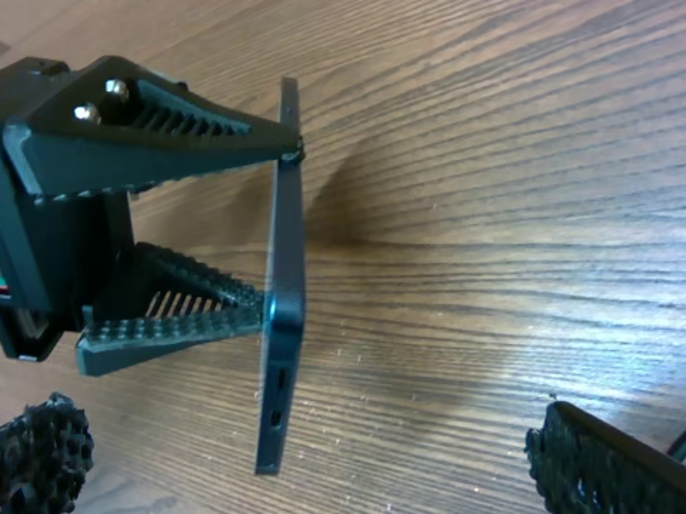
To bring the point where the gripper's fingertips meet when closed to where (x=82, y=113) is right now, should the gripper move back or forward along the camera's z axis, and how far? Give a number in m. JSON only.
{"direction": "forward", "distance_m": 0.035}

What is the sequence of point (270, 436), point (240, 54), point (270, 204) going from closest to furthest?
point (270, 436)
point (270, 204)
point (240, 54)

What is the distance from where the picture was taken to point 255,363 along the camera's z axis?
27.9 cm

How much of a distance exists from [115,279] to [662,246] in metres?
0.23

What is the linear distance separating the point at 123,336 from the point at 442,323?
14.1cm

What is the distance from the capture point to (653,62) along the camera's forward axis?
206 mm

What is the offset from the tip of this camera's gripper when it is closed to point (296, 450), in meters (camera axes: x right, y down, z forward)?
(-0.020, 0.070, 0.154)

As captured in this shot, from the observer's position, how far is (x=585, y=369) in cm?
19.0

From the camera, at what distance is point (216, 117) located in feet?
0.50

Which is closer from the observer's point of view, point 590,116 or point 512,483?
point 512,483

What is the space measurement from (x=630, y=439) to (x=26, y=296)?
0.561 ft

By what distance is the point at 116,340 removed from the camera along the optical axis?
6.83 inches

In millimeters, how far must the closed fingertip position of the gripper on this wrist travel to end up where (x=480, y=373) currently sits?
134

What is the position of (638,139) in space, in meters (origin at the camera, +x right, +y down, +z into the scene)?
(0.125, -0.050, 0.202)

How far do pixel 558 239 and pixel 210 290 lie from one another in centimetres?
15.5

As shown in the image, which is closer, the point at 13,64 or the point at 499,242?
the point at 13,64

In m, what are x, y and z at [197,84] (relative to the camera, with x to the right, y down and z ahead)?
(-0.125, -0.149, 0.393)

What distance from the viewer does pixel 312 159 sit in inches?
11.75

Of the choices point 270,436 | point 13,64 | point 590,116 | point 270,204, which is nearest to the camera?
point 270,436

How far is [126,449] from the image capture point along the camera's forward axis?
0.32 m

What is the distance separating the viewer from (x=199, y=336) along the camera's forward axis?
183 millimetres

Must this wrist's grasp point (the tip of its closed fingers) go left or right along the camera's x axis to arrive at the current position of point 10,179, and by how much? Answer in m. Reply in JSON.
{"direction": "left", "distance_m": 0.087}

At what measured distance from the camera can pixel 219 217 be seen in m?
0.33

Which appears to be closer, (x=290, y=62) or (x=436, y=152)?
(x=436, y=152)

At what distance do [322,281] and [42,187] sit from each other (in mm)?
164

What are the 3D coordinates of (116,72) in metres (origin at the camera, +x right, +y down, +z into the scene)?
(-0.077, -0.063, 0.152)

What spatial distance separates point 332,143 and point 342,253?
0.245ft
